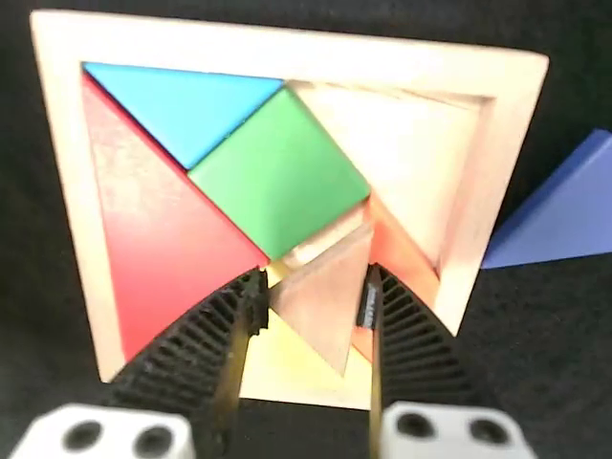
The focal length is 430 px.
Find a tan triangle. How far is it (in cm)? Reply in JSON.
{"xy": [317, 296], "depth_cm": 11.8}
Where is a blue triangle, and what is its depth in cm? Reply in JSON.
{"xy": [189, 110], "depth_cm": 11.8}
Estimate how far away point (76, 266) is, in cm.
14.7
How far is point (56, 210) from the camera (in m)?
0.138
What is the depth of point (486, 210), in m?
0.125
